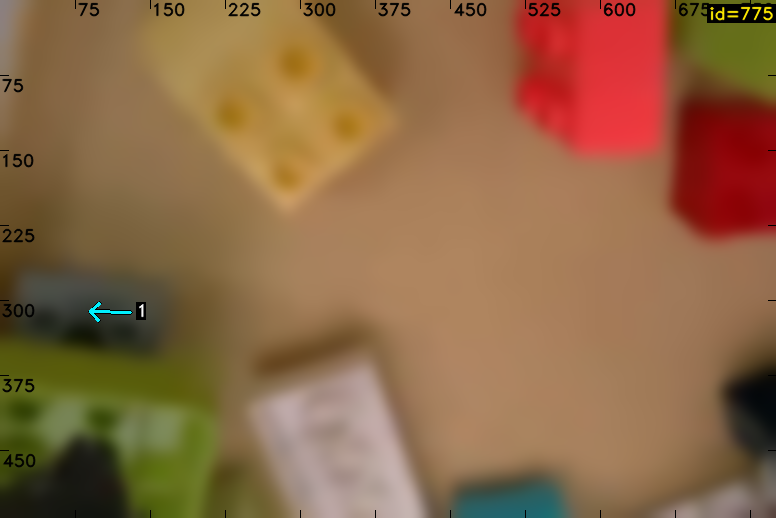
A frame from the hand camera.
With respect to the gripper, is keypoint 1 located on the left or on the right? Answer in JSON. {"result": "left"}
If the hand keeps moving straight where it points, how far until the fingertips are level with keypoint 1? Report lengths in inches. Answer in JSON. {"result_in": 2.8}
